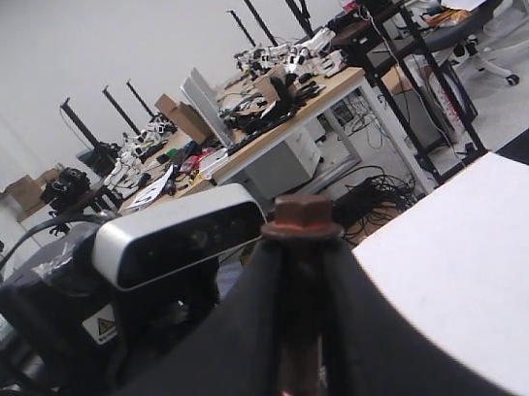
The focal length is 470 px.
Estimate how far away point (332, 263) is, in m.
0.101
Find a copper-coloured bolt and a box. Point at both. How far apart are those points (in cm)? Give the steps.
Copper-coloured bolt: pixel (303, 216), depth ≈ 11.3 cm
Box: pixel (186, 118), depth ≈ 218.6 cm
Difference in the image plane ≈ 55.0 cm
Depth difference = 218.6 - 11.3 = 207.3 cm
Straight-line distance = sqrt(difference in the image plane^2 + depth difference^2) = sqrt(55.0^2 + 207.3^2) = 214.5 cm
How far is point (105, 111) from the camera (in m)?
4.857
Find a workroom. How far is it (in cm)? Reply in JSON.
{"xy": [303, 163], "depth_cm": 327.1}
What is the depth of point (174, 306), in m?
0.228
